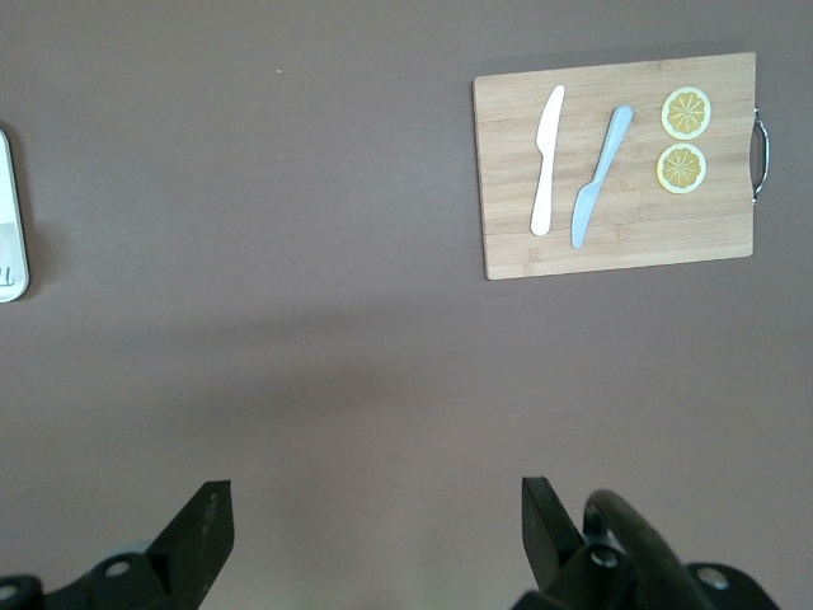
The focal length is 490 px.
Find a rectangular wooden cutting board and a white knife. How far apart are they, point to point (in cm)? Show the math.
Rectangular wooden cutting board: pixel (644, 225), depth ≈ 59.8 cm
White knife: pixel (549, 123), depth ≈ 57.9 cm
Offset in the image plane ≈ 16.9 cm
Depth offset = 59.8 − 57.9 = 1.9 cm
Distance = √(offset in the image plane² + depth offset²) = √(16.9² + 1.9²) = 17.0 cm
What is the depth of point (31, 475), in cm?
64.6
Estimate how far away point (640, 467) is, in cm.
65.5
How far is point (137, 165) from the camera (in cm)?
59.3
